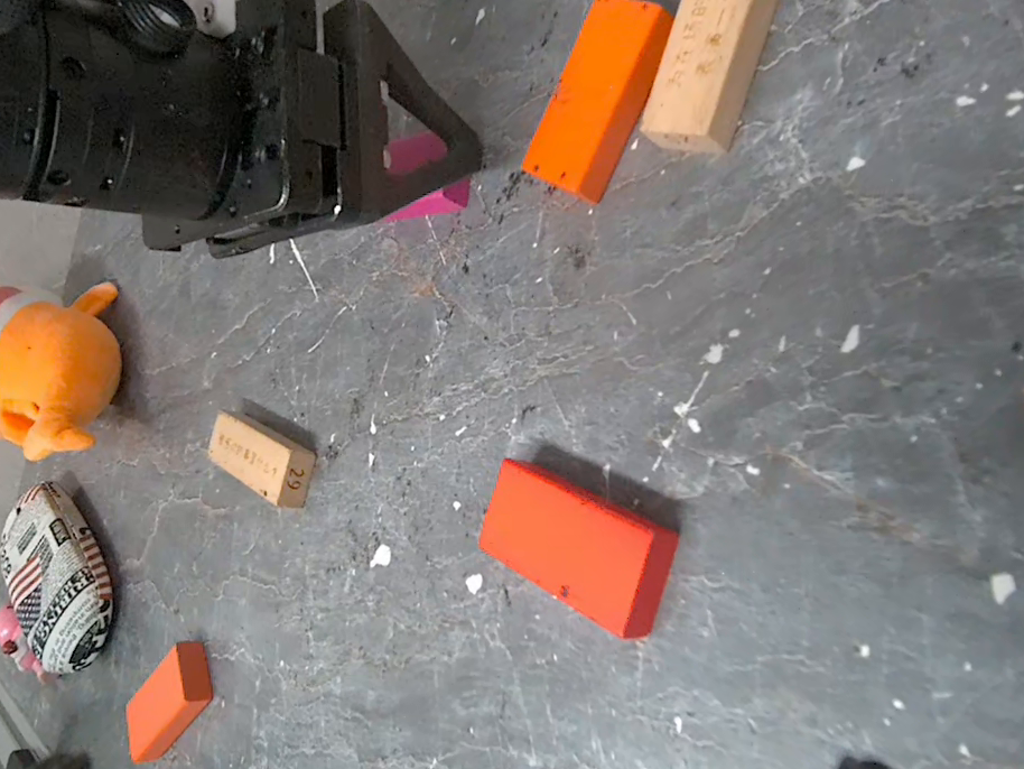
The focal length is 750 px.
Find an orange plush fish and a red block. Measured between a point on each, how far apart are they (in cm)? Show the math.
Orange plush fish: at (15, 363), depth ≈ 49.5 cm
Red block: at (560, 536), depth ≈ 22.9 cm
Offset across the image ≈ 33.0 cm
Depth offset = 49.5 − 22.9 = 26.6 cm
Straight-line distance = √(offset across the image² + depth offset²) = √(33.0² + 26.6²) = 42.4 cm
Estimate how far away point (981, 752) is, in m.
0.162
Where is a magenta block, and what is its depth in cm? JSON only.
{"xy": [448, 204], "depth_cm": 31.0}
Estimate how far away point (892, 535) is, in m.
0.181
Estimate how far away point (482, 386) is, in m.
0.283
